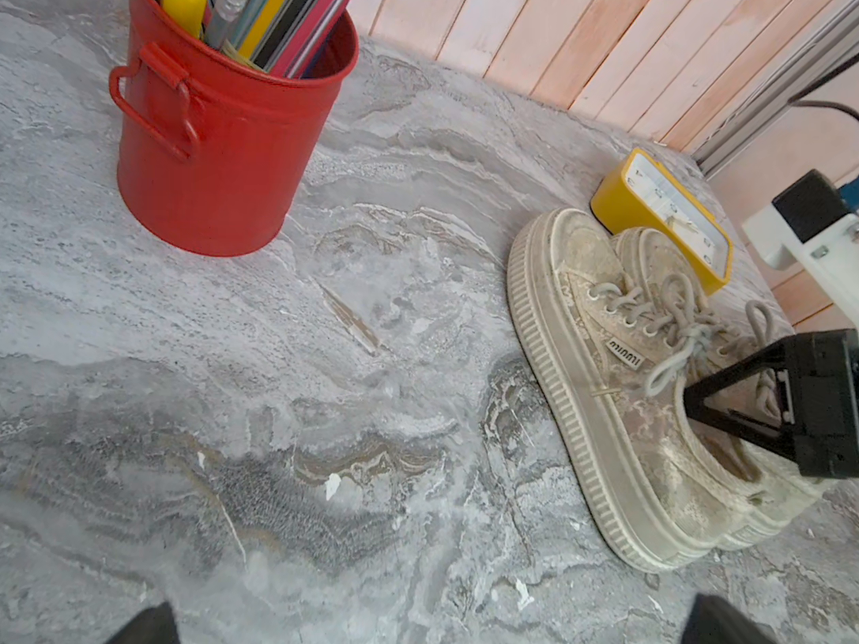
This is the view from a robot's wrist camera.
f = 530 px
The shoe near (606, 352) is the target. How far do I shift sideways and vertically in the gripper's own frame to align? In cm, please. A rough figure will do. 12 cm to the right; 9 cm down
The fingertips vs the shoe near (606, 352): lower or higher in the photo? lower
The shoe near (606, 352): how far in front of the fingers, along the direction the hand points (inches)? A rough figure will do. around 10 in
